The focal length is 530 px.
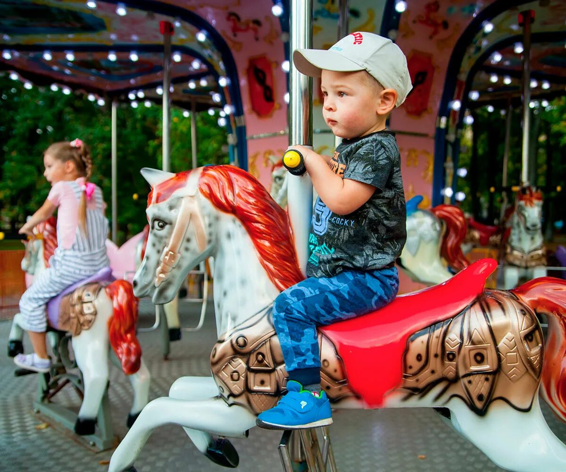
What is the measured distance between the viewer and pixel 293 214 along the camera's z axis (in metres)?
1.45

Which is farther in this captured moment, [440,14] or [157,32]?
[157,32]

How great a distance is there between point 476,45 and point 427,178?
4.27ft

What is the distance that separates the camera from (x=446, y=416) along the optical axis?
1457mm

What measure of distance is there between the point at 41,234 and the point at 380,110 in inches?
93.4

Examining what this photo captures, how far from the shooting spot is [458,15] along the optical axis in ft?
15.1

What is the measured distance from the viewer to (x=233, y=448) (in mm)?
1648

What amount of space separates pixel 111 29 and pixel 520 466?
5489mm

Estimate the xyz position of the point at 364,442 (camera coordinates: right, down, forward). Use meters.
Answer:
(0.44, 1.10, 2.81)

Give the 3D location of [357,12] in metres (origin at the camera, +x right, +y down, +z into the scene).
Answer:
(0.61, -1.83, 4.31)

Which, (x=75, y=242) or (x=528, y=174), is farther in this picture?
(x=528, y=174)

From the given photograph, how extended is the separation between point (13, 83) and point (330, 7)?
1239 centimetres

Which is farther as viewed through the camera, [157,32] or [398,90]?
[157,32]

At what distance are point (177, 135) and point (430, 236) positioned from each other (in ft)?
40.6

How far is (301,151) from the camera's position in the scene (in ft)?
4.26

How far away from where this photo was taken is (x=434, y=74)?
16.0 feet

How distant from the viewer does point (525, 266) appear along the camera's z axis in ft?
15.9

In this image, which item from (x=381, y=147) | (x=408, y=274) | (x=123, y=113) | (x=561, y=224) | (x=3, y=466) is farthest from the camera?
(x=561, y=224)

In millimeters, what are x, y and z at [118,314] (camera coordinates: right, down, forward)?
(-829, 396, 2658)

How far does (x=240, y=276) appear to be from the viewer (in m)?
1.42

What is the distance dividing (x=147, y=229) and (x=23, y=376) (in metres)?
2.07

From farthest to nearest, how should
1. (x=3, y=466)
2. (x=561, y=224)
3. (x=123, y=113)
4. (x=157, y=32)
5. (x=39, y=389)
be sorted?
1. (x=561, y=224)
2. (x=123, y=113)
3. (x=157, y=32)
4. (x=39, y=389)
5. (x=3, y=466)

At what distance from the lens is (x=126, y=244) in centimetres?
548
